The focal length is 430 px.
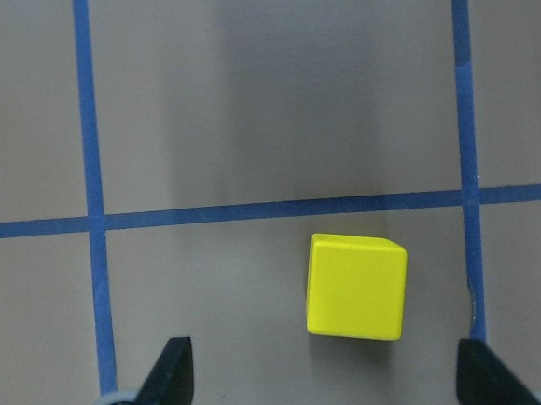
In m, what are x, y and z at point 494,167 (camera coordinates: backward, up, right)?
(-0.265, 0.022, 0.138)

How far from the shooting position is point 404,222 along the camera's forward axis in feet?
0.879

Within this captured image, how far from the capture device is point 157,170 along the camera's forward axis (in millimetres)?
277

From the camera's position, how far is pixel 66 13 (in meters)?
0.279

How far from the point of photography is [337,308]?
0.733 feet

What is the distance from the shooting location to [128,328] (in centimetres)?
28.0

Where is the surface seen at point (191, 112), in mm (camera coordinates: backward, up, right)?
(-276, 57, -50)

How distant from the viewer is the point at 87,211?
11.05 inches

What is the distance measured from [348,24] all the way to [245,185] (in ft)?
0.390

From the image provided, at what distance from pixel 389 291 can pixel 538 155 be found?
135 mm

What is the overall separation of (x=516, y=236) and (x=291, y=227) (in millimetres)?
139

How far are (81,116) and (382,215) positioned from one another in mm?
201

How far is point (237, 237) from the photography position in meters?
0.275

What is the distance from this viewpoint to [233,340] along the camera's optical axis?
0.277 meters

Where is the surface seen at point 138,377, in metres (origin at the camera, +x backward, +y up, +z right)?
(-0.280, -0.114, -0.086)

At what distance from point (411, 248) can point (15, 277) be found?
0.256 metres

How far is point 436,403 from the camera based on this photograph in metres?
0.269

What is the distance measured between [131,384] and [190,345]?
165 millimetres
